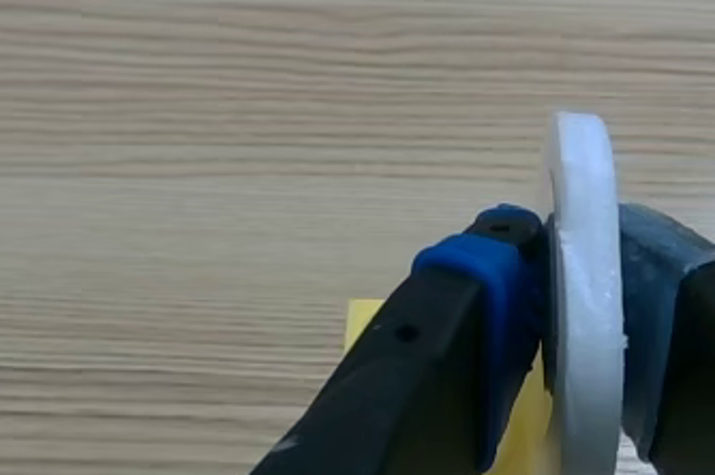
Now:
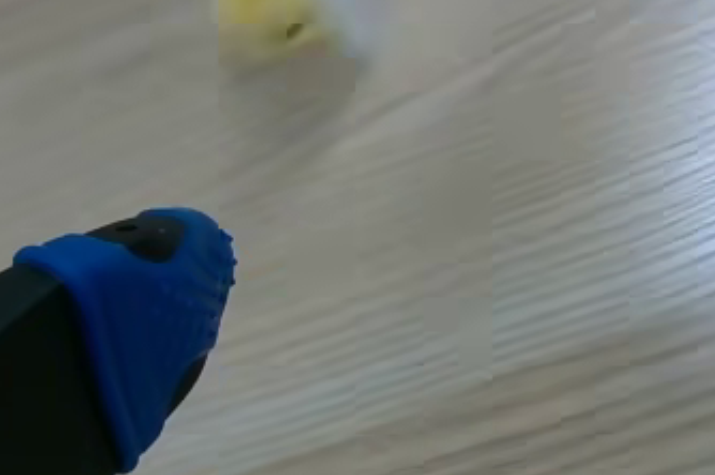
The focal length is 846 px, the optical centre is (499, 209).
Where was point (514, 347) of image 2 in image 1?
out of view
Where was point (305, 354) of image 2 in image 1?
out of view
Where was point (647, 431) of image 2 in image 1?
out of view
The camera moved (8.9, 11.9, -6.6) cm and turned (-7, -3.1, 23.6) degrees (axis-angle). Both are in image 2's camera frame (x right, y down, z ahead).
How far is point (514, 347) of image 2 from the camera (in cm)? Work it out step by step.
Same point in image 1: out of view, so can't triangulate
Depth by eye ≈ 20.7 cm
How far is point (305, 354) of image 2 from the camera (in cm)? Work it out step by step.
Same point in image 1: out of view, so can't triangulate
Depth by eye ≈ 21.8 cm
